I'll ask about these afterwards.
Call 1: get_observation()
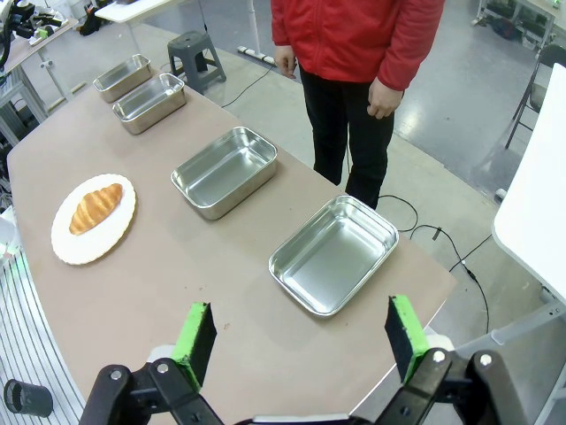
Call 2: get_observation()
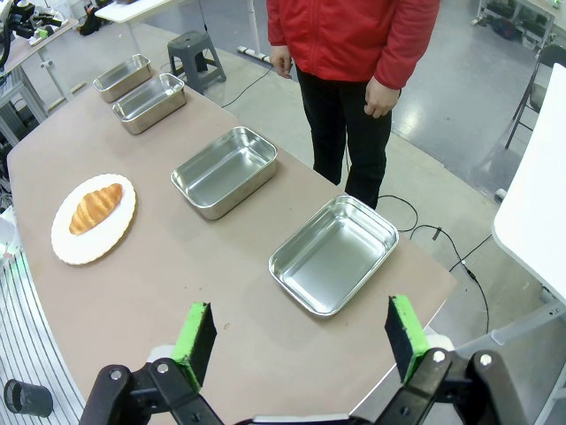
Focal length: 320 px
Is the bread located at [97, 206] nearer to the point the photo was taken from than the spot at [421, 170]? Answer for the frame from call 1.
Yes.
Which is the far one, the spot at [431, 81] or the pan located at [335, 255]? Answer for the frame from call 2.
The spot at [431, 81].
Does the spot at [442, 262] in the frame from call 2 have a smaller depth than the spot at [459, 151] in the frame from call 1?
Yes.
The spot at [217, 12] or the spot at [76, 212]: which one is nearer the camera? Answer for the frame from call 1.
The spot at [76, 212].
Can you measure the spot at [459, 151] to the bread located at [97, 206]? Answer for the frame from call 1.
1947 mm.
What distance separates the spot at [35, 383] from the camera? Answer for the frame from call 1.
539 mm.
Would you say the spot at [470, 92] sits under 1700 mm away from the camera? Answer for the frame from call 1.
No.
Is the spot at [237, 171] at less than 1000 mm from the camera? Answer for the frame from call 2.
Yes.
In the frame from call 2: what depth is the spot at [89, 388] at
415 mm.
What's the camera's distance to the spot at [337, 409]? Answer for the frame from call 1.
388 mm.
